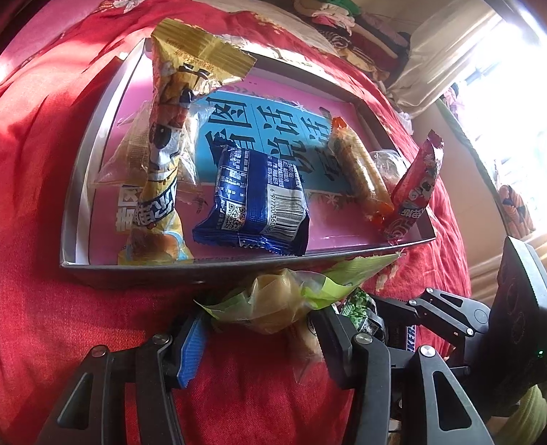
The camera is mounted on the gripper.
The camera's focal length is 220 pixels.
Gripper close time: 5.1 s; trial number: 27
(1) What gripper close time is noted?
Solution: The noted gripper close time is 5.1 s.
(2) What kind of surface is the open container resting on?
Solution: A red cloth
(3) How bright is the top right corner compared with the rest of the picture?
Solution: Much brighter, almost washed out
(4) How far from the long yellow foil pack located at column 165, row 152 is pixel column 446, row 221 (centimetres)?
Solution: 49.7 centimeters
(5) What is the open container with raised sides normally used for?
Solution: It is used for holding and carrying small items together.
